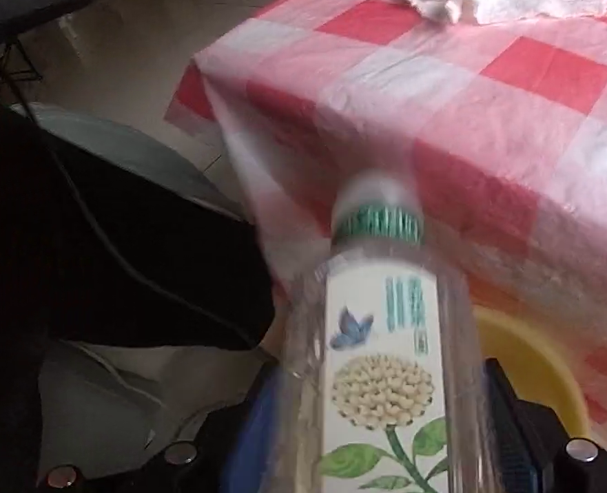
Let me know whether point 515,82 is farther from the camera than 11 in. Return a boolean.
false
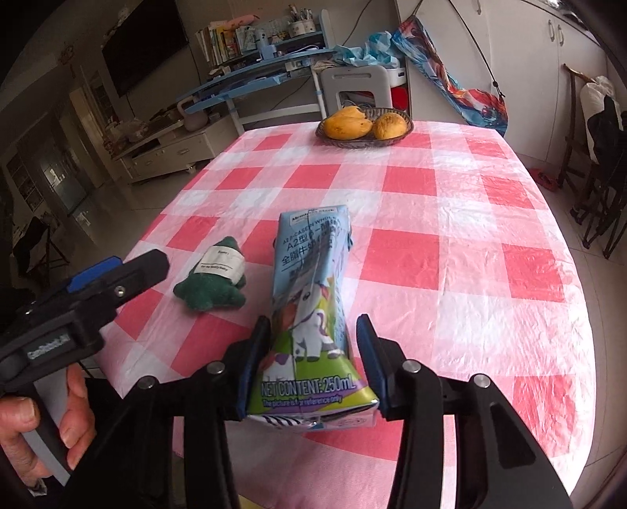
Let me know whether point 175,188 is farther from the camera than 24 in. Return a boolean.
true
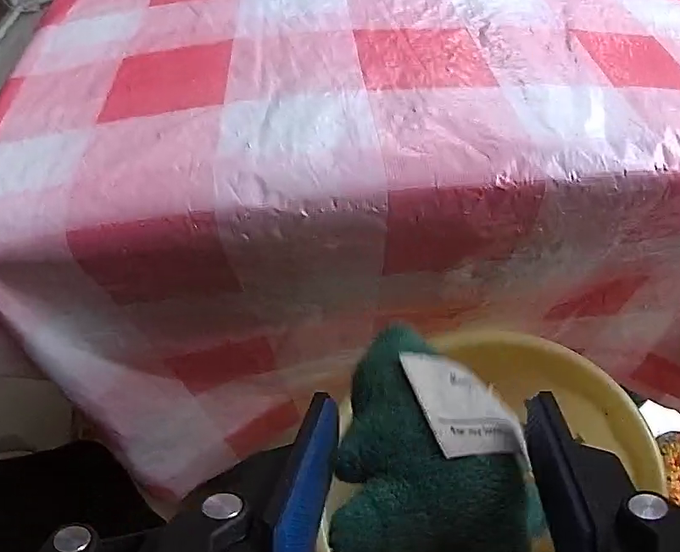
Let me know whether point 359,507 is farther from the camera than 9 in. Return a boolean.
false
